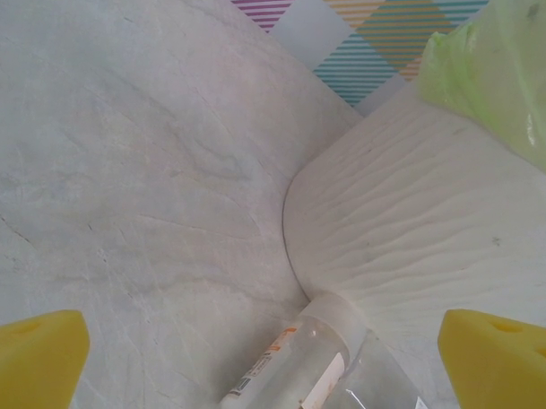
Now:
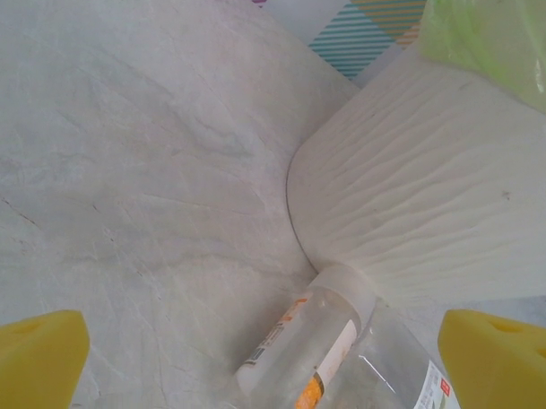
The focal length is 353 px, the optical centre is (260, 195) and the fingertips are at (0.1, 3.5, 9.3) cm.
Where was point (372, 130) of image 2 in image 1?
[369, 165]
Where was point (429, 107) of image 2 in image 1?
[425, 148]
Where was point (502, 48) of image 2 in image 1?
[496, 98]
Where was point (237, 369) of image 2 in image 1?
[222, 398]
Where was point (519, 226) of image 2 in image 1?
[509, 272]
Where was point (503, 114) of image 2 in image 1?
[495, 162]
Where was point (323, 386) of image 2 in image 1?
out of view
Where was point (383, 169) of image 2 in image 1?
[378, 205]
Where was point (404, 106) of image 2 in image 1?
[401, 144]
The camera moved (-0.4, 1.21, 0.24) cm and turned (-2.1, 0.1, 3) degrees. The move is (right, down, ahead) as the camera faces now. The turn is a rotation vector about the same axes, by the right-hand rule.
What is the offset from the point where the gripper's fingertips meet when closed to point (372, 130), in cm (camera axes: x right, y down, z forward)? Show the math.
In image 1: (369, 165)
Lens distortion: small
Corrected for the turn = (369, 165) rotated by (2.1, -0.1, -3) degrees = (367, 146)
Disparity in y = 146 − 130 = 16 px
Pixels from centre = 146 − 195 = -49 px
Depth = (focal length × move down − pixels from centre × move ahead) ÷ disparity = (353 × 1.21 − (-49) × 0.24) ÷ 16 = (427.13 − (-11.76)) ÷ 16 = 438.89 ÷ 16 = 27.4 cm
Right of the camera = (x − centre x) × depth ÷ focal length = (372 − 260) × 27.4 ÷ 353 = 8.7 cm
Down from the camera = (y − centre y) × depth ÷ focal length = (130 − 195) × 27.4 ÷ 353 = -5.0 cm
From the fingertips = (right, down, depth) − fingertips = (8.7, -5.0, 27.4) − (0.1, 3.5, 9.3) = (8.6, -8.5, 18.1) cm
Between the fingers? no
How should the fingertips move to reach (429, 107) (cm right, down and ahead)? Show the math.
In image 1: (425, 148)
Lens distortion: small
Corrected for the turn = (425, 148) rotated by (2.1, -0.1, -3) degrees = (422, 126)
Disparity in y = 126 − 107 = 19 px
Pixels from centre = 126 − 195 = -69 px
Depth = (focal length × move down − pixels from centre × move ahead) ÷ disparity = (353 × 1.21 − (-69) × 0.24) ÷ 19 = (427.13 − (-16.56)) ÷ 19 = 443.69 ÷ 19 = 23.4 cm
Right of the camera = (x − centre x) × depth ÷ focal length = (429 − 260) × 23.4 ÷ 353 = 11.2 cm
Down from the camera = (y − centre y) × depth ÷ focal length = (107 − 195) × 23.4 ÷ 353 = -5.8 cm
From the fingertips = (right, down, depth) − fingertips = (11.2, -5.8, 23.4) − (0.1, 3.5, 9.3) = (11.1, -9.3, 14.1) cm
Between the fingers? no
